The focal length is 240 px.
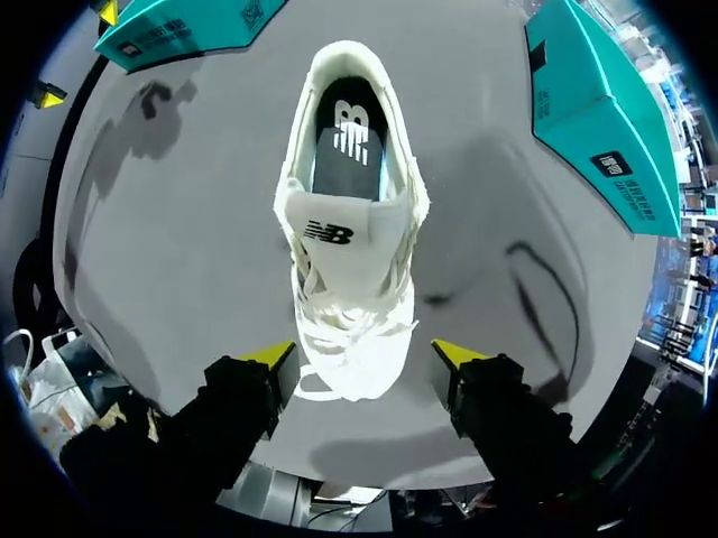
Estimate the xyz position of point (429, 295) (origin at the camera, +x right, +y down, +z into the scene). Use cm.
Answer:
(6.7, 3.9, 24.0)

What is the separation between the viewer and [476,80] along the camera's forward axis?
214 millimetres

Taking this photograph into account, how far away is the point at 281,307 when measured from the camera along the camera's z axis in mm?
236

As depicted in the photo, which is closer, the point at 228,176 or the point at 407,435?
the point at 228,176

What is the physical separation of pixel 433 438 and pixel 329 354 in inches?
9.54

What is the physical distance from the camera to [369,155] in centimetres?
18.7

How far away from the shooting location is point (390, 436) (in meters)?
0.257

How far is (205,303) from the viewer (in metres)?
0.233

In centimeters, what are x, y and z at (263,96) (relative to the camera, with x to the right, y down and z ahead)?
(-11.7, -18.7, 21.1)

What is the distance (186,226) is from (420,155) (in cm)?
27.6

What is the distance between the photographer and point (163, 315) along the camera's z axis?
0.760ft

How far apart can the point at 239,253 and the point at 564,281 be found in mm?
417

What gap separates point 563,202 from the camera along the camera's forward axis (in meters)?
0.235

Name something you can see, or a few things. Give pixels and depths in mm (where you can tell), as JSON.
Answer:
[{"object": "dark insole", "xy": [350, 147], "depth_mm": 185}, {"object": "teal box", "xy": [606, 124]}]

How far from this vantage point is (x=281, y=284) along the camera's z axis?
0.234 meters

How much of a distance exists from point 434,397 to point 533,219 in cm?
25.3

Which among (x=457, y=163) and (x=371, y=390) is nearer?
(x=371, y=390)

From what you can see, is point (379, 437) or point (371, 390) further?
point (379, 437)
